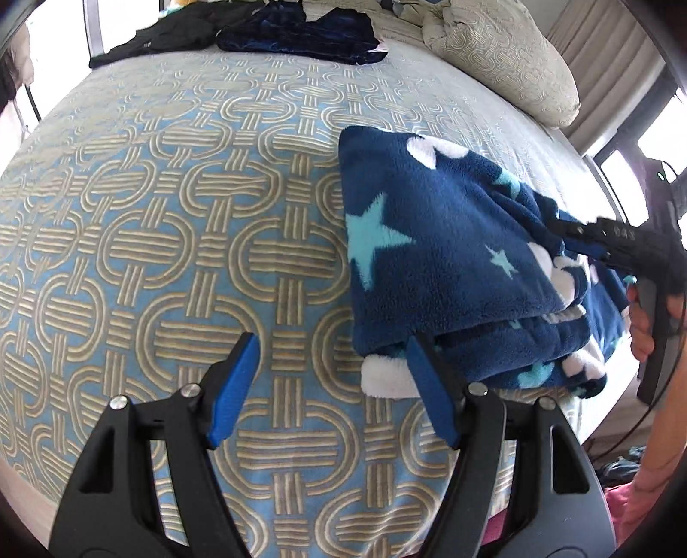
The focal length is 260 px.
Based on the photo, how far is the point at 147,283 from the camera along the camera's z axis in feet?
0.482

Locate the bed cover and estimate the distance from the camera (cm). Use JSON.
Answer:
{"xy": [171, 214], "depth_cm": 17.1}

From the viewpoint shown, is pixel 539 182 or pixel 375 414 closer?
pixel 375 414

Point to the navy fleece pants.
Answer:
(451, 257)

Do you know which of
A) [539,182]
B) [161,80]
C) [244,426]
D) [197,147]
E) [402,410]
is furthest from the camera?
[539,182]

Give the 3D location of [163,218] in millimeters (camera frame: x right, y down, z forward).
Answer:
(-127, -40, 168)

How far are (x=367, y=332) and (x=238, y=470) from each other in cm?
11.2

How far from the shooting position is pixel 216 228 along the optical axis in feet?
0.576

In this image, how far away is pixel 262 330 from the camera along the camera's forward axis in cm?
15.6

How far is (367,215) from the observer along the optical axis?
15.8 cm

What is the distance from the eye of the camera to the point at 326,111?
0.884 ft

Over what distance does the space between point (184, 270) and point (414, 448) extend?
194 mm

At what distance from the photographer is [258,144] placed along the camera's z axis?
0.720ft

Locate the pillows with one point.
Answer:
(507, 56)

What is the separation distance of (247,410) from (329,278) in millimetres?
101

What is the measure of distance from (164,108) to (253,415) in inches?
12.79

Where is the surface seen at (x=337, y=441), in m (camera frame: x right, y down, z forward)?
(0.003, 0.101, 0.136)

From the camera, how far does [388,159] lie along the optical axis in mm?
170

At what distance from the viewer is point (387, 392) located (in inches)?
5.23

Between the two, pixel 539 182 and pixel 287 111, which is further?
pixel 539 182
